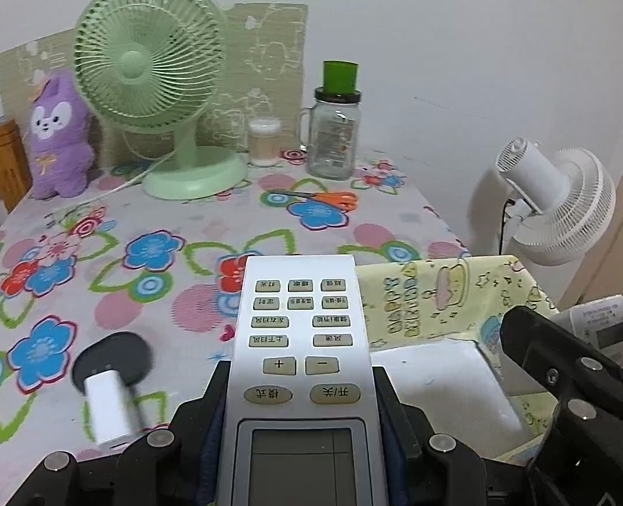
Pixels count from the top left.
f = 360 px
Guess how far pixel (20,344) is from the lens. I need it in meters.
0.267 m.

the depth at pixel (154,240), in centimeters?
41.4 cm.

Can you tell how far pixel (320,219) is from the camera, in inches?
18.5 in.

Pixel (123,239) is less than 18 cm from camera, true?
No.

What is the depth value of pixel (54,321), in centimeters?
29.7 cm.

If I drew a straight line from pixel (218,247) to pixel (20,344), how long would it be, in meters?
0.255 m.

